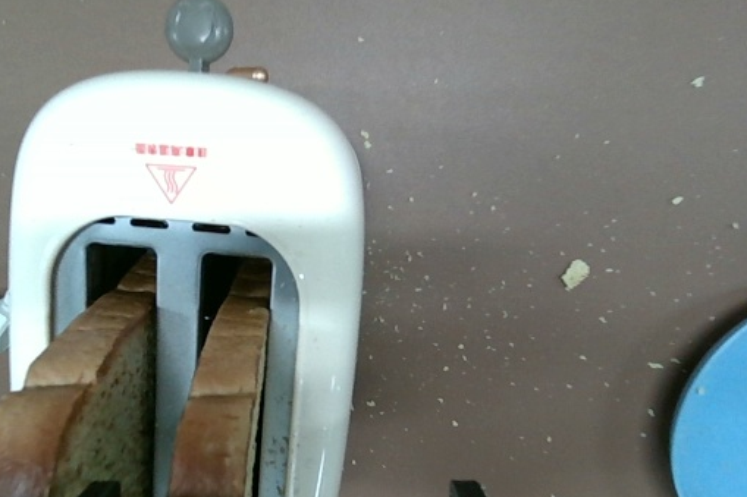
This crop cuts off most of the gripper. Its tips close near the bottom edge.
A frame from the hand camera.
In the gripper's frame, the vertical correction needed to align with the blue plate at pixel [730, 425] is 5.3 cm down.
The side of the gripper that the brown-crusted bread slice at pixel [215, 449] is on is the left.
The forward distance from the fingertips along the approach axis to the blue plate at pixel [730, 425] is 20.3 cm.
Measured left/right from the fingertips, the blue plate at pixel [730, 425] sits 27.9 cm to the right.
